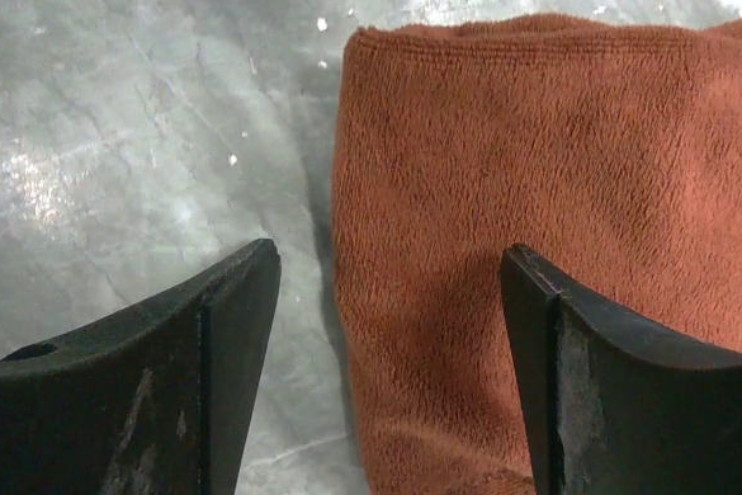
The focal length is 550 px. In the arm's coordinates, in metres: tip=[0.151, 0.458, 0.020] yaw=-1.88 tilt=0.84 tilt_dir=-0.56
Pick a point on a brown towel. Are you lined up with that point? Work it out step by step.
Brown towel: at (703, 161)
Going straight down, the gripper lands at: (388, 256)
Gap right in the picture ≈ 0.088 m
Gap up in the picture ≈ 0.025 m
Picture right, in the arm's axes = (cos(yaw), sin(yaw)) = (cos(-1.88), sin(-1.88)) = (-0.304, -0.953)
Picture up, in the arm's axes = (-sin(yaw), cos(yaw)) = (0.953, -0.304)
Move = gap right · picture right + gap up · picture up = 0.088 · (-0.304, -0.953) + 0.025 · (0.953, -0.304) = (-0.003, -0.091) m
Target = tip + move = (0.151, 0.458) + (-0.003, -0.091) = (0.148, 0.367) m
Length of the move = √((-0.003)² + (-0.091)²) = 0.091 m
Lined up (within 0.02 m)? 0.091 ≥ 0.02, so no
